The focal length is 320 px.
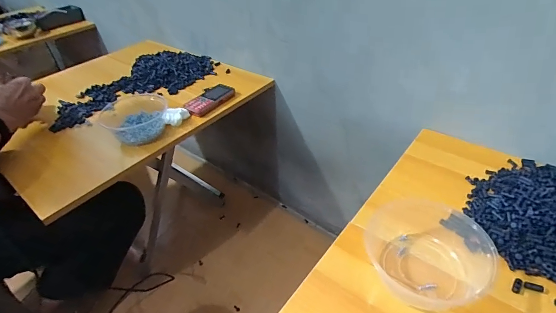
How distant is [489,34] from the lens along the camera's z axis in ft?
1.827

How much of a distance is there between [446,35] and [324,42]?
0.786ft

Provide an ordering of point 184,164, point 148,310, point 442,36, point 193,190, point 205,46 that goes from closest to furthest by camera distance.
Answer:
point 442,36 → point 148,310 → point 205,46 → point 193,190 → point 184,164

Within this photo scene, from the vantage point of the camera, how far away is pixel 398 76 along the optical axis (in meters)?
0.660

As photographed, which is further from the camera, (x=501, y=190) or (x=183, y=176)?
(x=183, y=176)

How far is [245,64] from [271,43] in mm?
137

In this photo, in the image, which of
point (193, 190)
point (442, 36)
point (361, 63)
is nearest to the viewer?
point (442, 36)

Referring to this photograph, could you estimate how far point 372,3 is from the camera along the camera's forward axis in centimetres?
61.0

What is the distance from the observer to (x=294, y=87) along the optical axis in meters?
0.830

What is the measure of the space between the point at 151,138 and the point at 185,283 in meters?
0.464

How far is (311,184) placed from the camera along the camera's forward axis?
37.73 inches

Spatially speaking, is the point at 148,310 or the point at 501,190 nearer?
the point at 501,190

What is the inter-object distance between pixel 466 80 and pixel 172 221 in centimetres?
97.5

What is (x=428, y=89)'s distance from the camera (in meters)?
0.640

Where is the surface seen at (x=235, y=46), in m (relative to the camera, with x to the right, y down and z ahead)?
(-0.116, -0.300, 0.884)

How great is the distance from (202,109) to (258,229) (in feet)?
1.672

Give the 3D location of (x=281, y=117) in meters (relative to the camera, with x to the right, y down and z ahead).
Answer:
(0.009, -0.109, 0.909)

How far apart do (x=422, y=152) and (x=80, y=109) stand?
2.655ft

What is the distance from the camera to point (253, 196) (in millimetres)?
1151

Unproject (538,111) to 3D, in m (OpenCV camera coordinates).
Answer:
(0.436, -0.075, 0.541)

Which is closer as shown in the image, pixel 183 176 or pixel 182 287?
pixel 182 287

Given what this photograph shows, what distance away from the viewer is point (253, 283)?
3.097 ft

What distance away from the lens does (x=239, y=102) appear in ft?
2.590
